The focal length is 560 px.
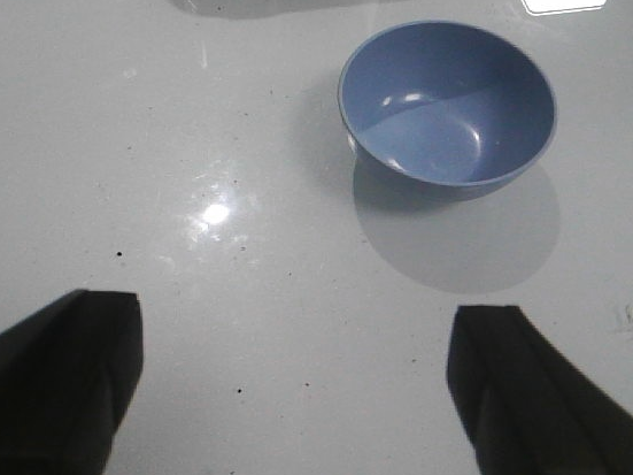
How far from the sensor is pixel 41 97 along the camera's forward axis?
41.7 centimetres

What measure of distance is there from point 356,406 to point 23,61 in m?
0.361

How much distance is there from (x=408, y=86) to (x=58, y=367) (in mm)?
365

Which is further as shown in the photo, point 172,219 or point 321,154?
point 321,154

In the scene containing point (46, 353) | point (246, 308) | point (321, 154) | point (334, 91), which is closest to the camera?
point (46, 353)

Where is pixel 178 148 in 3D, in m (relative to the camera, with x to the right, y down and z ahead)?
(-0.098, -0.063, 0.397)

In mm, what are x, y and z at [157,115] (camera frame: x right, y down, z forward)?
(-117, -90, 410)

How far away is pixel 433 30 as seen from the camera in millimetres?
387

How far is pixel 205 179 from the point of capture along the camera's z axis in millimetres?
384

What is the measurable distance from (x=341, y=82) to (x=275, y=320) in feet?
0.506

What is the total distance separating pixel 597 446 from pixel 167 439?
27.0 centimetres

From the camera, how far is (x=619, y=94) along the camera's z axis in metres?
0.427

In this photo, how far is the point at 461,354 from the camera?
0.104 m

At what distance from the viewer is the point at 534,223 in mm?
374

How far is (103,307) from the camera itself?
0.330 feet

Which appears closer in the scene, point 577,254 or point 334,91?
point 577,254

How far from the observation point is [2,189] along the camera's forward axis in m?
0.378

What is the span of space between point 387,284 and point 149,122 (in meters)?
0.209

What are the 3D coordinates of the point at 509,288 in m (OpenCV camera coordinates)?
(0.118, 0.031, 0.351)

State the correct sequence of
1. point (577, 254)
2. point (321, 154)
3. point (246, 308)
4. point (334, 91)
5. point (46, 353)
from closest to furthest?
1. point (46, 353)
2. point (246, 308)
3. point (577, 254)
4. point (321, 154)
5. point (334, 91)

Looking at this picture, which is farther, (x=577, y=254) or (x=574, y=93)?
(x=574, y=93)

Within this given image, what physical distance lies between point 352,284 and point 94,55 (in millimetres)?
276

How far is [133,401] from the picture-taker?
0.314m
